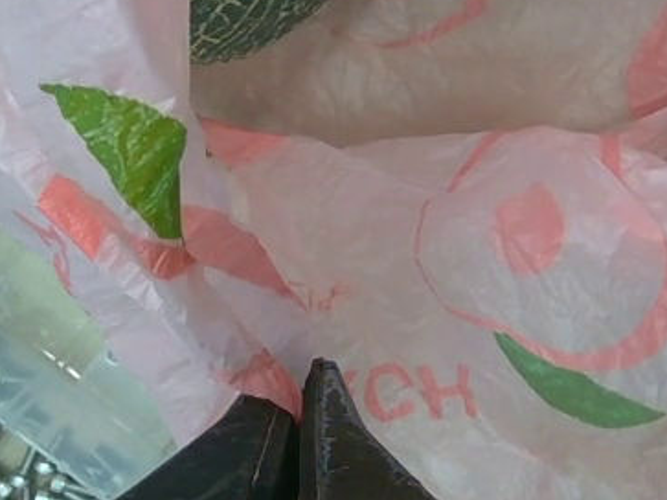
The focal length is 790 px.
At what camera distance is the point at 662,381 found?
0.723ft

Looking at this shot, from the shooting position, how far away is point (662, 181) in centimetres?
22.0

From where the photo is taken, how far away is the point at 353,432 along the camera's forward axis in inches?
4.12

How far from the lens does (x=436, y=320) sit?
222 mm

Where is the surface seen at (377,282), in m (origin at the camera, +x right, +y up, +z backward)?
(0.012, -0.009, -0.222)

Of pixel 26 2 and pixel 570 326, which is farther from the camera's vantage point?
pixel 570 326

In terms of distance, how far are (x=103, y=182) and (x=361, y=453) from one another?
44mm

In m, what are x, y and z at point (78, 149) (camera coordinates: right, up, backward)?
(-0.029, 0.011, -0.089)

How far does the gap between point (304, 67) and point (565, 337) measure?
0.117 m

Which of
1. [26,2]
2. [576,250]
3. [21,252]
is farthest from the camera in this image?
[21,252]

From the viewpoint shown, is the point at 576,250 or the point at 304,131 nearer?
the point at 576,250

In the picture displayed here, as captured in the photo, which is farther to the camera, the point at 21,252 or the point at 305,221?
the point at 21,252

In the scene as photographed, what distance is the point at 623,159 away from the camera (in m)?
0.223

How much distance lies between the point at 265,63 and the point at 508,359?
0.396ft

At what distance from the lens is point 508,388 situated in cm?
22.2

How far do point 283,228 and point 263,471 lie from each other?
0.441ft

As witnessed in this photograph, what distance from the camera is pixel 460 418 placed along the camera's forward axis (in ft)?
0.721

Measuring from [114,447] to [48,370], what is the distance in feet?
0.124

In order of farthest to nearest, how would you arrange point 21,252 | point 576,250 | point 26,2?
point 21,252 → point 576,250 → point 26,2

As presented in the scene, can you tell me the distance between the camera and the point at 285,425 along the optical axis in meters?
0.112

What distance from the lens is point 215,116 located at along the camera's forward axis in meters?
0.262

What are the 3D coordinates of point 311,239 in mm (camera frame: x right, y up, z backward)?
(-6, 3, -222)

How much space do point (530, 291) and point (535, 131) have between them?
0.047 meters
